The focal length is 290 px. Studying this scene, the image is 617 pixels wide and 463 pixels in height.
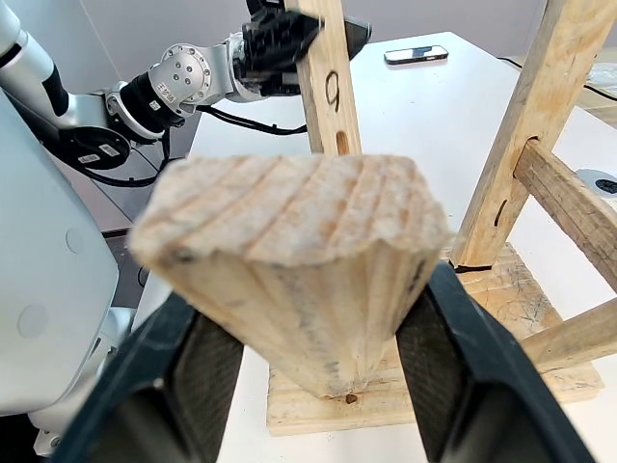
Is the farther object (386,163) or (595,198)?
(595,198)

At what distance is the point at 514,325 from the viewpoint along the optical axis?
0.775 ft

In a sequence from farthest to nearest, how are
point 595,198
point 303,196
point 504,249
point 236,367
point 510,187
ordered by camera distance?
point 504,249, point 510,187, point 595,198, point 236,367, point 303,196

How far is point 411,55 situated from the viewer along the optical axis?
721 millimetres

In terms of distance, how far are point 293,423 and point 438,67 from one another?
0.76 metres

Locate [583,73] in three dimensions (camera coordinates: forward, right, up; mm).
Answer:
(153, 145, 90)

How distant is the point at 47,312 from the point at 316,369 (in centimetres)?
22.8

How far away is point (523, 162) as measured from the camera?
18.8 cm

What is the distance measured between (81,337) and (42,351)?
3.5 centimetres

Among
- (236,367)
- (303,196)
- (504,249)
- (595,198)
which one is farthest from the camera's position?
(504,249)

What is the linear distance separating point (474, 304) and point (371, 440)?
19.0cm

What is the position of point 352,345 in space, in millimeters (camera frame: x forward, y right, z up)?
(78, 10, -28)

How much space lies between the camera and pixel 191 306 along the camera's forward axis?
65 millimetres

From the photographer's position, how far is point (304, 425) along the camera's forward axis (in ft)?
0.72

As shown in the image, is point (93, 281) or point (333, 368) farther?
point (93, 281)

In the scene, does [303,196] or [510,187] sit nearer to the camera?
[303,196]

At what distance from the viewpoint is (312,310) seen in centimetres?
6.2

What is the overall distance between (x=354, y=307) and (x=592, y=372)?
0.27m

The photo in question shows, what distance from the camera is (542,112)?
17.1 cm

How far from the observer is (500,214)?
0.22 meters

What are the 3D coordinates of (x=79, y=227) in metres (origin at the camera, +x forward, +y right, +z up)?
(0.258, -0.207, 0.013)

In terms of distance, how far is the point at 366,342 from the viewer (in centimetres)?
7.9

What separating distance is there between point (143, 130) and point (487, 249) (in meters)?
0.40
